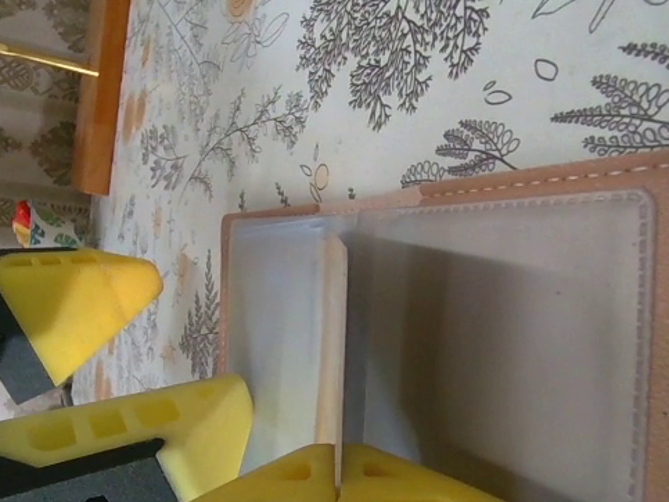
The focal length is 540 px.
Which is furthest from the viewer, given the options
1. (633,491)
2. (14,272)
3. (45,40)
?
(45,40)

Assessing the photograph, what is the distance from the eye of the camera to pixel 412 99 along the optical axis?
0.12 meters

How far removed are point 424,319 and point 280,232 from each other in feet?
0.20

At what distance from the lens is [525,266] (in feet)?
0.28

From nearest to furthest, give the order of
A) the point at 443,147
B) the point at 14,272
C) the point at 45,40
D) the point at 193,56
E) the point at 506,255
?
the point at 506,255
the point at 443,147
the point at 14,272
the point at 193,56
the point at 45,40

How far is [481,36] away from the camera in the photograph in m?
0.10

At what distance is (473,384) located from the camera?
0.09 metres

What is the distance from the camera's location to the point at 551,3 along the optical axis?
9.1 cm

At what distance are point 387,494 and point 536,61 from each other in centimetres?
7.3

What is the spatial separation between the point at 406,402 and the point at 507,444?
0.03 metres

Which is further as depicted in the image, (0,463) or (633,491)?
(0,463)

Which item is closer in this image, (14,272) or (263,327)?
(263,327)

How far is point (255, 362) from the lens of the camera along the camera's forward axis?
0.16 m

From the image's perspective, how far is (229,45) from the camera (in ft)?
0.73

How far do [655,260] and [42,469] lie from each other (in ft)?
0.38

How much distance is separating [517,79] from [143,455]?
0.350ft

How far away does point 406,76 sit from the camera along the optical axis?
0.401ft

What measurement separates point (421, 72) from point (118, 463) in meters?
0.10

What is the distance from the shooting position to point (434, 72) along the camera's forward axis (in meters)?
0.12

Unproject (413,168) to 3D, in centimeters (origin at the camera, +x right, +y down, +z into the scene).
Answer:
(1.7, -1.8, 11.8)

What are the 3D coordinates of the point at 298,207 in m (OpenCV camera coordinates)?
(-0.011, -0.013, 0.158)

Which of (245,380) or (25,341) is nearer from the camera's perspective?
(245,380)

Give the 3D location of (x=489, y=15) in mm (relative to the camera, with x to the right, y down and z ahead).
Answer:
(29, -44, 103)
